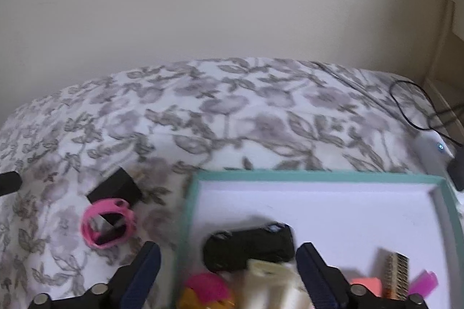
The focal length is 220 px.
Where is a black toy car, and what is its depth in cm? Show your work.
Pixel: (225, 250)
Endpoints: (203, 255), (292, 239)
Size in pixels = √((292 - 203)² + (255 - 239)²) = 90 px
Actual size ≈ 7.3 cm
Distance from the camera = focal length · actual size / size in pixels = 220 · 7.3 / 90 = 17.8 cm
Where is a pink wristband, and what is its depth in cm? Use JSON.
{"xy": [105, 206], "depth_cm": 18.3}
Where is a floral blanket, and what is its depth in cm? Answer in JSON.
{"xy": [163, 123], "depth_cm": 30.2}
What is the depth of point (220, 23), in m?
0.36
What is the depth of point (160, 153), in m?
0.27
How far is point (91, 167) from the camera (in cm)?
27.9
